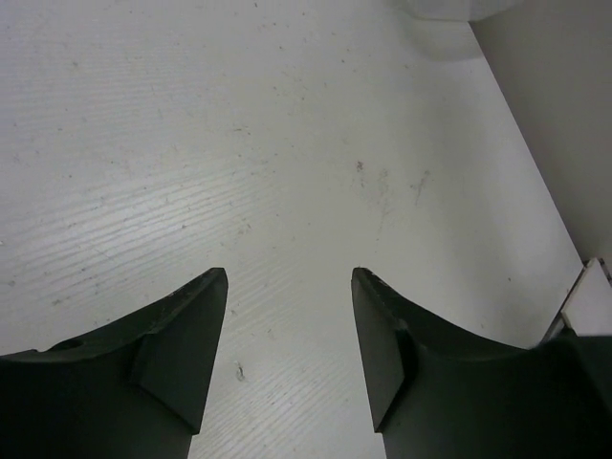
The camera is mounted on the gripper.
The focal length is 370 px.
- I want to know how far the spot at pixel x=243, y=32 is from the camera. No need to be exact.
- I'd estimate 291 mm.
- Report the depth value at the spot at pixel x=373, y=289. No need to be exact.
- Approximately 114 mm.
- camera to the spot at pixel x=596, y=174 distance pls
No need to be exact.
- 559 mm or so.
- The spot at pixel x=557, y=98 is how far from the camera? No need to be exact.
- The camera is 560 mm from the spot at pixel x=557, y=98.
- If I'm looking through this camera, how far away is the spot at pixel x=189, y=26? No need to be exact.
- Its depth is about 263 mm.
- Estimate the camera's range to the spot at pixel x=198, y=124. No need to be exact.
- The depth is 247 mm.
